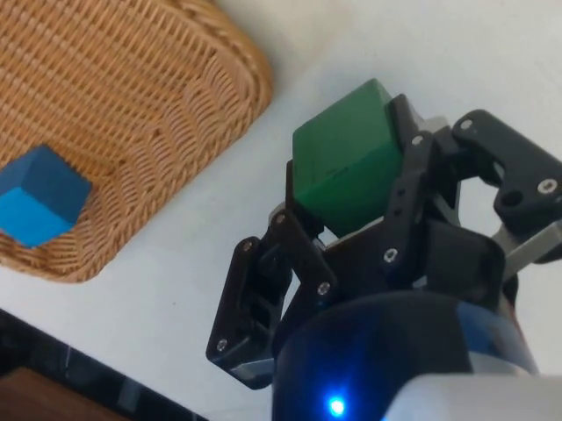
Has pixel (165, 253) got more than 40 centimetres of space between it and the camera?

Yes.

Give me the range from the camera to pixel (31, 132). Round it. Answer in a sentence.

From the viewpoint of this photo, pixel (31, 132) is 40 centimetres away.

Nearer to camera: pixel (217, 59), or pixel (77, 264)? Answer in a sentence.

When pixel (217, 59) and pixel (77, 264) are compared by distance to the camera, the closer is pixel (217, 59).

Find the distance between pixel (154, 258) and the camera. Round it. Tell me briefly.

Pixel (154, 258) lies at roughly 52 centimetres from the camera.

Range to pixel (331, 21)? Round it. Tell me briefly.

The camera sees pixel (331, 21) at a depth of 33 centimetres.

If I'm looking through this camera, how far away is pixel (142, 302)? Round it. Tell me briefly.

Pixel (142, 302) has a depth from the camera of 57 centimetres.

